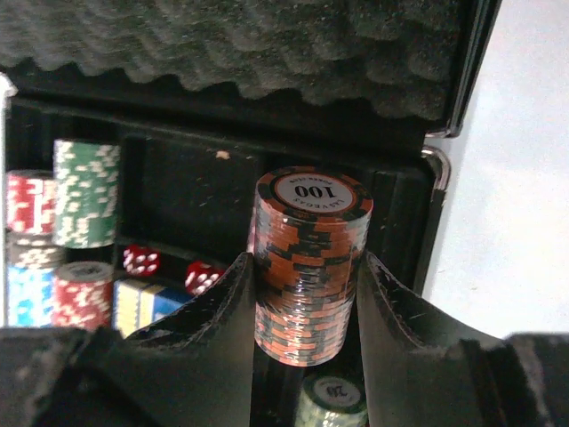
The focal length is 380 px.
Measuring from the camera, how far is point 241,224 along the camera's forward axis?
0.795 feet

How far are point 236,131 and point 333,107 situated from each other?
0.179 ft

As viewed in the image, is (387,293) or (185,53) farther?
(185,53)

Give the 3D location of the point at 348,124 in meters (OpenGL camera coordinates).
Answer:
(0.030, 0.042, -0.180)

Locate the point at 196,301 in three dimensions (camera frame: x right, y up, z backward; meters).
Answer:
(-0.021, -0.022, -0.096)

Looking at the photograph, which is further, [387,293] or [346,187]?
[346,187]

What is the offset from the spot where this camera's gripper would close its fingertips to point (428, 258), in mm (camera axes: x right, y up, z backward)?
(64, -5, -42)

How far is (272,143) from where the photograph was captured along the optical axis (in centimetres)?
19.7

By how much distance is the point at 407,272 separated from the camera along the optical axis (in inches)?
7.42

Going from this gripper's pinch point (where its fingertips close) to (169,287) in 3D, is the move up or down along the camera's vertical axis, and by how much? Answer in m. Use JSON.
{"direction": "down", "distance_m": 0.031}

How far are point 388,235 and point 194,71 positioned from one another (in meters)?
0.13

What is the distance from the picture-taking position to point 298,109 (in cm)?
18.8

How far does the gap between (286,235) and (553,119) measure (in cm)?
15.6

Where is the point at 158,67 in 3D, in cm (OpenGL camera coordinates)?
(-6.4, 7.5, -19.9)

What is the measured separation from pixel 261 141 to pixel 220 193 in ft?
0.20

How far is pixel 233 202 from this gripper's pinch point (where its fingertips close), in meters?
0.11

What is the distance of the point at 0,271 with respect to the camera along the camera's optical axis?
1.179 feet

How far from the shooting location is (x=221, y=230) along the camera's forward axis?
250 millimetres

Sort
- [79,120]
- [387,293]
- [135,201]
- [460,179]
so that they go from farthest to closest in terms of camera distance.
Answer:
1. [135,201]
2. [79,120]
3. [460,179]
4. [387,293]

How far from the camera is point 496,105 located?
0.19m

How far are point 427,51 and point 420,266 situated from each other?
4.15 inches

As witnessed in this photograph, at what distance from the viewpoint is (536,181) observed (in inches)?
7.35

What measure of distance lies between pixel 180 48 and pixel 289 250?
11.3cm

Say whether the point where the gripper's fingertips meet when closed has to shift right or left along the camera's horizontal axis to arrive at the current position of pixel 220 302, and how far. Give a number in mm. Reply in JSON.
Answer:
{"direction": "left", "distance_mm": 25}

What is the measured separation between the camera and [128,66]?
207 mm

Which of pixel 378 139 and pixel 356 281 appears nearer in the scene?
pixel 356 281

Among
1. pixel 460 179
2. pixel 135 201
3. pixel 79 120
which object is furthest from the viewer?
pixel 135 201
